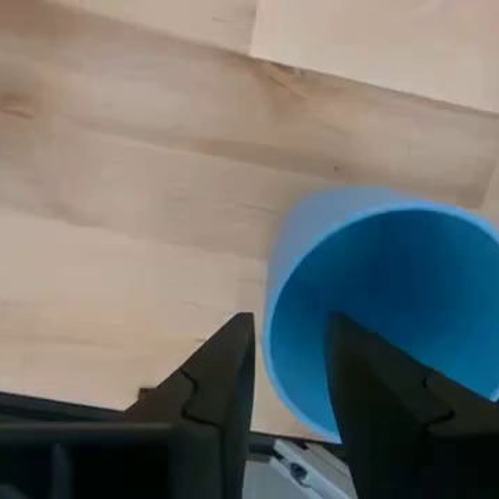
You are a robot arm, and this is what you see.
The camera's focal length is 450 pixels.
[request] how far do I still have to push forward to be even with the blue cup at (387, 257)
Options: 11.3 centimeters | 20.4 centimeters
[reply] 11.3 centimeters
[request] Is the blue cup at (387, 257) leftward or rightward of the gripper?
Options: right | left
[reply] right
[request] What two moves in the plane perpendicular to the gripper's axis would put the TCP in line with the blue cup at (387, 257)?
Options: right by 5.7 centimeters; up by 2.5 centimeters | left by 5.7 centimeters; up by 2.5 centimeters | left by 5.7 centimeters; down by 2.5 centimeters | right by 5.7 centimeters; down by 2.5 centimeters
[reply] right by 5.7 centimeters; down by 2.5 centimeters
